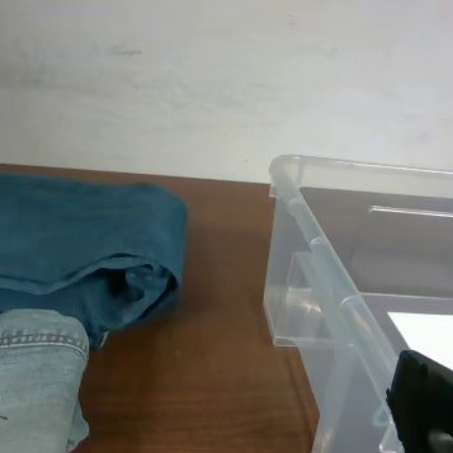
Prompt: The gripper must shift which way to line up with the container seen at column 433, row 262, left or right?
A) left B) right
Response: B

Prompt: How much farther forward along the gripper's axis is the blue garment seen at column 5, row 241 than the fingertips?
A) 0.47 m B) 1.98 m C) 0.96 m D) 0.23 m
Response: D

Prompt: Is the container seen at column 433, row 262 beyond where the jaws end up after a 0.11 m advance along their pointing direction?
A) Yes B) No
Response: A

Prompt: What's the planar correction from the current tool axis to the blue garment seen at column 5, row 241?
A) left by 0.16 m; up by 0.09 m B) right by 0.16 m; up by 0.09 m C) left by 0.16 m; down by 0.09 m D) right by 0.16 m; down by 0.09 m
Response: C

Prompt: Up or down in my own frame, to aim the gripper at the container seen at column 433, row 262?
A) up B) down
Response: B

